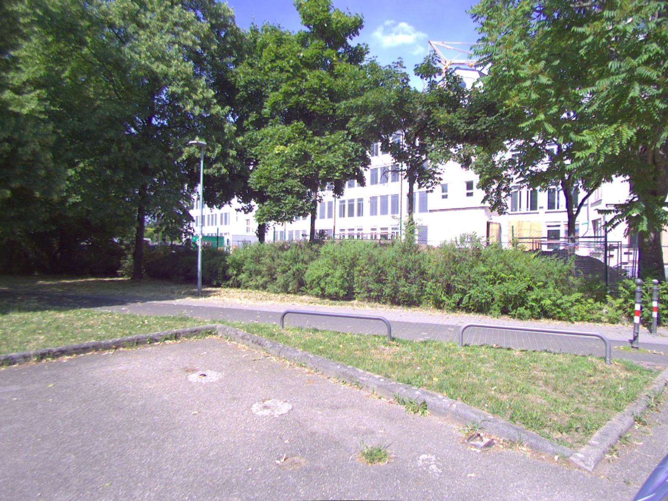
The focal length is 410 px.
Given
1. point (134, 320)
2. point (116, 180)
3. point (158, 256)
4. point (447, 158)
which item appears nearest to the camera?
point (134, 320)

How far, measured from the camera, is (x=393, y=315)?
941 centimetres

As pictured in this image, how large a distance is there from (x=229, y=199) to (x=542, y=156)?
473 inches

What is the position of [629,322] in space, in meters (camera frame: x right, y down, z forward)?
(6.29, 1.47, 8.57)

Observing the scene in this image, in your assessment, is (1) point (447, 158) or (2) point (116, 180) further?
(2) point (116, 180)

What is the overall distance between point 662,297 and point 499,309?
3290 millimetres

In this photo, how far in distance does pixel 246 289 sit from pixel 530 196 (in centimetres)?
3647

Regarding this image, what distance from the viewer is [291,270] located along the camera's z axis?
1258 cm

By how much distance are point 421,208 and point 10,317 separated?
4688 centimetres

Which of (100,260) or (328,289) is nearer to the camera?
(328,289)

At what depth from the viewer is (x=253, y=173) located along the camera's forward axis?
13.5 m

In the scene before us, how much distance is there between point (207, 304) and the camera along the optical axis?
10818 millimetres

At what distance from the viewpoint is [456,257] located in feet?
33.9

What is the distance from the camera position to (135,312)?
372 inches

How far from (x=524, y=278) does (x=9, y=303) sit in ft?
40.7

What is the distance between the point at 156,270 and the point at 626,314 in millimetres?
15709

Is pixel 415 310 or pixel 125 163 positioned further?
pixel 125 163

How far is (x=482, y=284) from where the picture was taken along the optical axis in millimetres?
10173

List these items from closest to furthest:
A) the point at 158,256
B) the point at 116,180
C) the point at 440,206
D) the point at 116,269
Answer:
the point at 116,180 < the point at 158,256 < the point at 116,269 < the point at 440,206

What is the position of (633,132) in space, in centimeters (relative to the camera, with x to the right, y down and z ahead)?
(611, -232, 816)

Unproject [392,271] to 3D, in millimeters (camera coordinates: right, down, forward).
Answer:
(1504, 516, 10541)

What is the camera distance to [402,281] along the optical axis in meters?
10.5

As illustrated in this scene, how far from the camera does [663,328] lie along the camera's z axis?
321 inches
